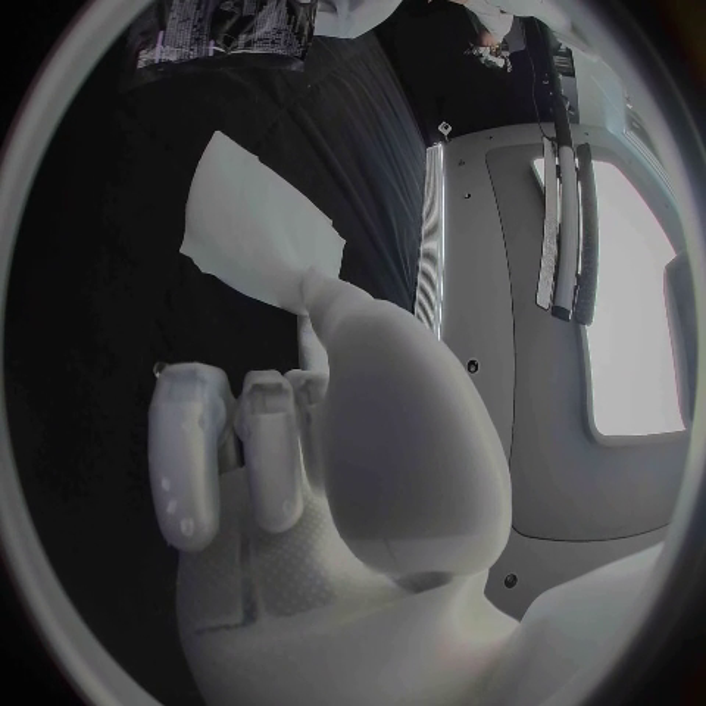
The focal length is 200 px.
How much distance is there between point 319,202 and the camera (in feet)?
2.356
